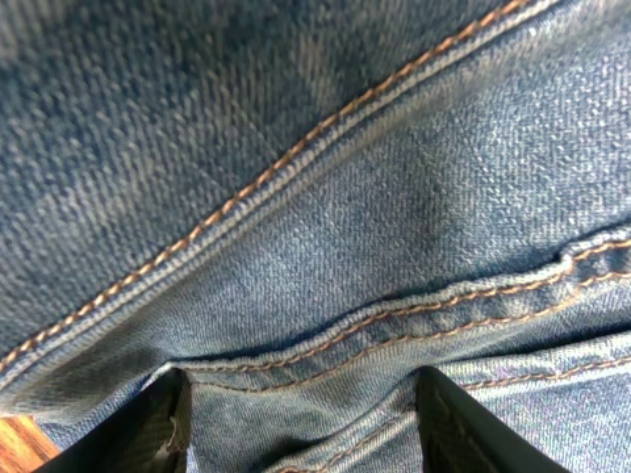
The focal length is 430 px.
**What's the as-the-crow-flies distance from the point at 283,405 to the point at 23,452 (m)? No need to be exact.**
0.07

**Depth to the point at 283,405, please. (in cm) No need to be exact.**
10

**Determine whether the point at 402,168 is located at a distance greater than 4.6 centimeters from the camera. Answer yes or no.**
yes

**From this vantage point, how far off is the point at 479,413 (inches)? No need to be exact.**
3

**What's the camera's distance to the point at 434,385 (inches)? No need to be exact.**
3

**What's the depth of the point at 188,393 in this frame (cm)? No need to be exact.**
9

